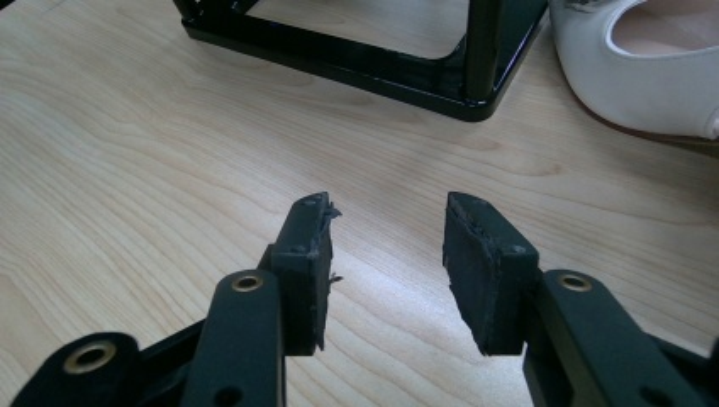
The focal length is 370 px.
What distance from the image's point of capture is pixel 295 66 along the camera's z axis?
10.50 inches

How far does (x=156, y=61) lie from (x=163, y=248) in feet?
0.601

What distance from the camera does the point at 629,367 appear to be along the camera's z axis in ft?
0.166

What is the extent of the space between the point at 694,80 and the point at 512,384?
141 mm

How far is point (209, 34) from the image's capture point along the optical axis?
0.297 metres

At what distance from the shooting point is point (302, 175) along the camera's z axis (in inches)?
8.62

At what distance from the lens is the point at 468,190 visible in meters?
0.194

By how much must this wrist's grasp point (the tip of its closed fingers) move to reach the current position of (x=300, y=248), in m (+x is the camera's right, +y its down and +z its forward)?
(-0.020, 0.003, -0.038)

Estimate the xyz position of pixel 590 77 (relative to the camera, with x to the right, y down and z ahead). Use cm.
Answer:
(11.9, -6.4, 18.7)

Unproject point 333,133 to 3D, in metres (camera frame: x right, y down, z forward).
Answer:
(-0.016, -0.044, 0.231)

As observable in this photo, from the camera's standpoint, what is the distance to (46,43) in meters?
0.358

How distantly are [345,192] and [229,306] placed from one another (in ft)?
0.481

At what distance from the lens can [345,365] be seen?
16.2 cm

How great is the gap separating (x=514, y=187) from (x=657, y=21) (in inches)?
5.01

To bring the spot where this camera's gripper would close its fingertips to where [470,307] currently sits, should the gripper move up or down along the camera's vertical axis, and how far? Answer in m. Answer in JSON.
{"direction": "down", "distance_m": 0.018}

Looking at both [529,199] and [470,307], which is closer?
[470,307]

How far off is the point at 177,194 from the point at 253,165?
5.1cm

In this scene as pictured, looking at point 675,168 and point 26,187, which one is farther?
point 26,187

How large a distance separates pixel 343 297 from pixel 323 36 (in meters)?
0.187

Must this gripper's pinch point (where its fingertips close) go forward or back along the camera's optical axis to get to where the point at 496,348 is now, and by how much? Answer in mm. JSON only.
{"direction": "back", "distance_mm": 35}

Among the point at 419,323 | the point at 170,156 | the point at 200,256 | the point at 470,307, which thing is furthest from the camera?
the point at 170,156

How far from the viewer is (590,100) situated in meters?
0.192

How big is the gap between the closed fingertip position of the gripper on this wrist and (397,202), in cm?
8.7

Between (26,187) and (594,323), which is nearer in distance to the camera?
(594,323)

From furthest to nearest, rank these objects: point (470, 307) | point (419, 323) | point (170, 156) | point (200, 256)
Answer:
point (170, 156) > point (200, 256) > point (419, 323) > point (470, 307)

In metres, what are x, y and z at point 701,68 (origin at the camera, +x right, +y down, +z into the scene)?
(0.133, -0.052, 0.142)

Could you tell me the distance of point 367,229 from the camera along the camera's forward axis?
193 millimetres
